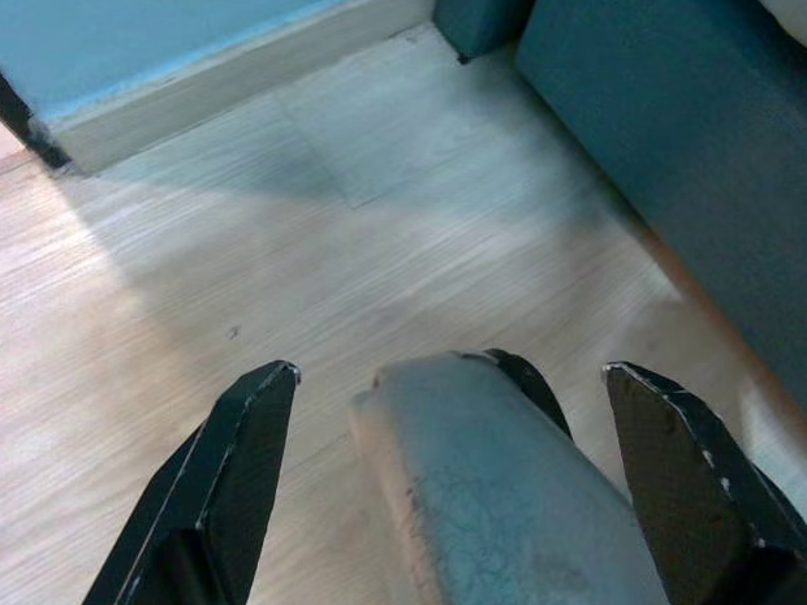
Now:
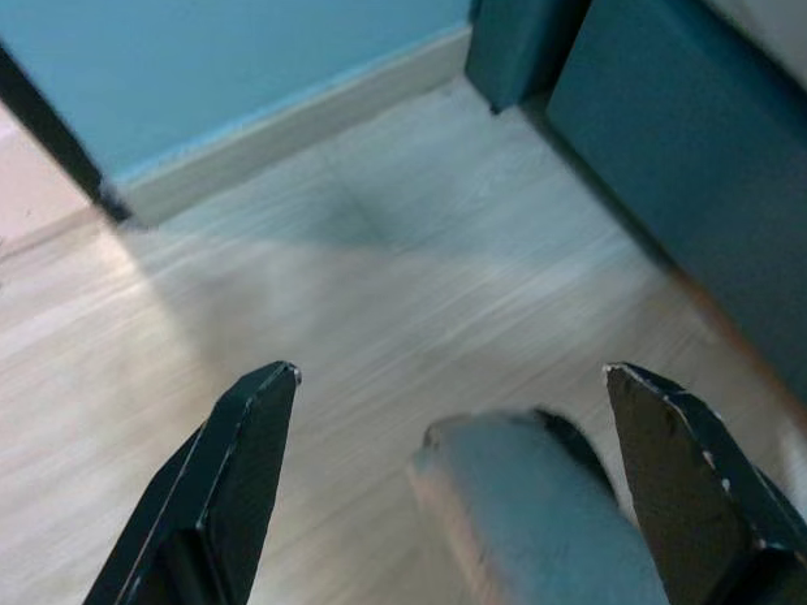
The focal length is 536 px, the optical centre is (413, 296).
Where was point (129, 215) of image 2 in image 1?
[66, 159]
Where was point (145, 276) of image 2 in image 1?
[86, 225]
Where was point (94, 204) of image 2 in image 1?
[25, 146]
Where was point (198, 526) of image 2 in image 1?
on the gripper
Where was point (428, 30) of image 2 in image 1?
out of view
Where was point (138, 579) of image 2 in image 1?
on the gripper
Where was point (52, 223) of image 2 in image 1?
out of view
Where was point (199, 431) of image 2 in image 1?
on the gripper
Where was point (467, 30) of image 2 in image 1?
out of view
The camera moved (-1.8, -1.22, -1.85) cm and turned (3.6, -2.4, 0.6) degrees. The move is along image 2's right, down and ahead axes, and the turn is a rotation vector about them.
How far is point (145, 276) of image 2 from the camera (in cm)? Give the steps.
Same point in image 1: (86, 225)
Lens distortion: small
Without the rotation = (86, 225) rotated by (-3.6, 2.4, -0.6) degrees = (117, 264)
Disparity in x = 117 - 145 = -28 px
Pixels from centre = 117 - 413 = -296 px
Depth = (focal length · move right - pixels from centre · move ahead) / disparity = (536 · (-1.8) - (-296) · (-1.85)) / (-28) = (-964.8 - 547.6) / (-28) = -1512.4 / (-28) = 54.0 cm
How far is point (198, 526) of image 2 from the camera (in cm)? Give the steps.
Same point in image 1: it moves with the camera, so can't triangulate
Depth by eye ≈ 6.6 cm
